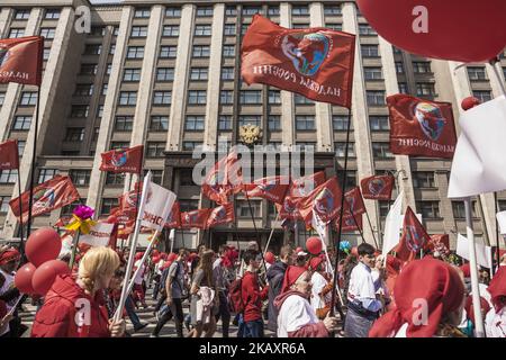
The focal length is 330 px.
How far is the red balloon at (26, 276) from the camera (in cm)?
383.6
